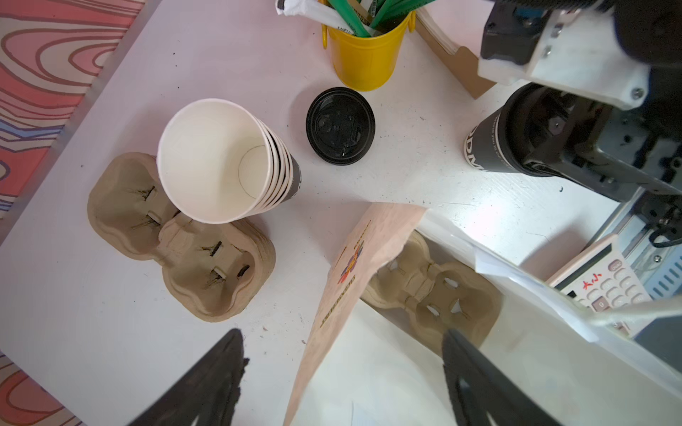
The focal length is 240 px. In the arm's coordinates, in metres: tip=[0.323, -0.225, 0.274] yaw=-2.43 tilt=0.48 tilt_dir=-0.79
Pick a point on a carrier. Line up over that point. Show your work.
Carrier: at (428, 291)
Where the gripper would land: (343, 331)
Gap right in the picture ≈ 0.111 m
Gap up in the picture ≈ -0.055 m (measured in the arm's xy plane; from this camera angle, the point appears above the landing spot)
Picture right, in the arm's axes = (cos(yaw), sin(yaw)) = (cos(-2.43), sin(-2.43)) = (-0.757, -0.653)
Picture up, in the arm's axes = (-sin(yaw), cos(yaw)) = (0.653, -0.757)
Move = gap right × picture right + gap up × picture up = 0.111 × (-0.757, -0.653) + (-0.055) × (0.653, -0.757) = (-0.120, -0.031) m
New position = tip + move = (0.323, -0.225) + (-0.120, -0.031) = (0.203, -0.256) m
Distance to move = √((-0.120)² + (-0.031)²) = 0.124 m
Lined up to begin with (within 0.02 m)? 0.124 ≥ 0.02, so no
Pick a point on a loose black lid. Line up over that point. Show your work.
Loose black lid: at (340, 125)
Where the gripper would land: (343, 331)
Gap right in the picture ≈ -0.009 m
Gap up in the picture ≈ 0.160 m
Picture right, in the arm's axes = (cos(yaw), sin(yaw)) = (cos(-2.43), sin(-2.43)) = (-0.757, -0.653)
Picture up, in the arm's axes = (-sin(yaw), cos(yaw)) = (0.653, -0.757)
Move = gap right × picture right + gap up × picture up = -0.009 × (-0.757, -0.653) + 0.160 × (0.653, -0.757) = (0.111, -0.115) m
New position = tip + move = (0.323, -0.225) + (0.111, -0.115) = (0.434, -0.340) m
Distance to move = √(0.111² + (-0.115)²) = 0.160 m
Lined up to begin with (within 0.02 m)? 0.160 ≥ 0.02, so no
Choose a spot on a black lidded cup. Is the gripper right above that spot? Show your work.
Black lidded cup: at (490, 144)
Where the gripper would land: (343, 331)
Gap right in the picture ≈ 0.159 m
Gap up in the picture ≈ 0.119 m
Picture right, in the arm's axes = (cos(yaw), sin(yaw)) = (cos(-2.43), sin(-2.43)) = (-0.757, -0.653)
Picture up, in the arm's axes = (-sin(yaw), cos(yaw)) = (0.653, -0.757)
Move = gap right × picture right + gap up × picture up = 0.159 × (-0.757, -0.653) + 0.119 × (0.653, -0.757) = (-0.043, -0.194) m
New position = tip + move = (0.323, -0.225) + (-0.043, -0.194) = (0.280, -0.419) m
Distance to move = √((-0.043)² + (-0.194)²) = 0.199 m
Lined up (within 0.02 m)? 0.199 ≥ 0.02, so no
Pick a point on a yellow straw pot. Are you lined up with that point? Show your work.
Yellow straw pot: at (363, 55)
Where the gripper would land: (343, 331)
Gap right in the picture ≈ 0.020 m
Gap up in the picture ≈ 0.216 m
Picture right, in the arm's axes = (cos(yaw), sin(yaw)) = (cos(-2.43), sin(-2.43)) = (-0.757, -0.653)
Picture up, in the arm's axes = (-sin(yaw), cos(yaw)) = (0.653, -0.757)
Move = gap right × picture right + gap up × picture up = 0.020 × (-0.757, -0.653) + 0.216 × (0.653, -0.757) = (0.126, -0.177) m
New position = tip + move = (0.323, -0.225) + (0.126, -0.177) = (0.449, -0.402) m
Distance to move = √(0.126² + (-0.177)²) = 0.217 m
Lined up (within 0.02 m)? 0.217 ≥ 0.02, so no
